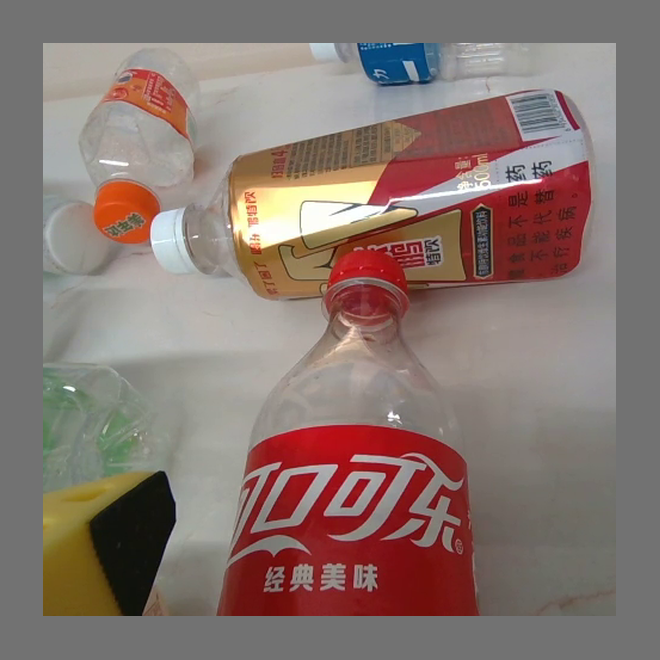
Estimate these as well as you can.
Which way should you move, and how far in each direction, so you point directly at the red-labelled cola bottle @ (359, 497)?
left: 0.8 cm, then down: 0.5 cm
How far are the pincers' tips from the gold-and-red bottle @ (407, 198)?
approximately 11.1 cm
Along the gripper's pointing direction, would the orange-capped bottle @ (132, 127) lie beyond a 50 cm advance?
no
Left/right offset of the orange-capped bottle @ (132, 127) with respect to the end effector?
left: 14.9 cm
